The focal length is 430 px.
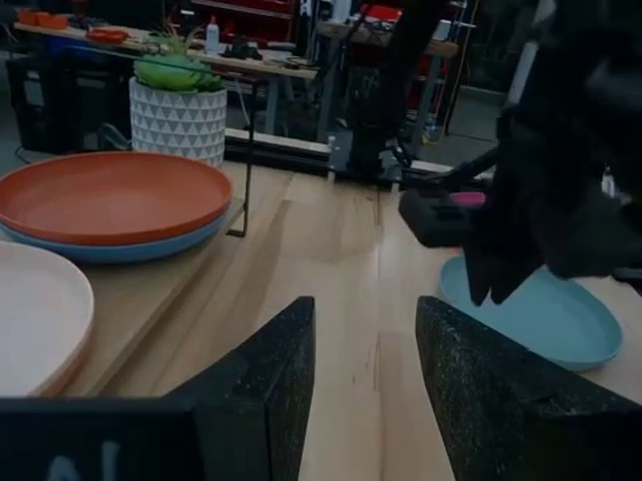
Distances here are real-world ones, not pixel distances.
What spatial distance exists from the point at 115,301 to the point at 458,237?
0.26 m

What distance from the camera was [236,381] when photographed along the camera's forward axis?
64 mm

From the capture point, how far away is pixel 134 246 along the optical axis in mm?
347

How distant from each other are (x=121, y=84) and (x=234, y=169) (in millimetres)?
2218

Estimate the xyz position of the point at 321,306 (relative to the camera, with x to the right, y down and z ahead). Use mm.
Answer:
(1, 61, 401)

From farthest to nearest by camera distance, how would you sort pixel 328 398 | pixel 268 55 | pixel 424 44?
1. pixel 268 55
2. pixel 424 44
3. pixel 328 398

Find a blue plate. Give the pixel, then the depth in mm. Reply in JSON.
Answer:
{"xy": [106, 250], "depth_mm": 341}

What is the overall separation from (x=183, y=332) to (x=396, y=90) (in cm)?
46.4

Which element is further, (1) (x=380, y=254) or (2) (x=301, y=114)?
(2) (x=301, y=114)

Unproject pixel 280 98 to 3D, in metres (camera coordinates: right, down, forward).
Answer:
(-0.272, -0.954, 2.917)

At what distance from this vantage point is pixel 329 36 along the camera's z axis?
240.1cm

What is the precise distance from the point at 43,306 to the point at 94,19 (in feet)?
11.23

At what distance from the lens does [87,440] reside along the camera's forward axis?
0.04m

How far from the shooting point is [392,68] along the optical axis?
0.60 m

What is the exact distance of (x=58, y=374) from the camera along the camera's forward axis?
0.782ft

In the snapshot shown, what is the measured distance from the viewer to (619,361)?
0.40 m

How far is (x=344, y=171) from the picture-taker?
700 mm

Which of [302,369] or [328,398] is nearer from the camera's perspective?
[302,369]
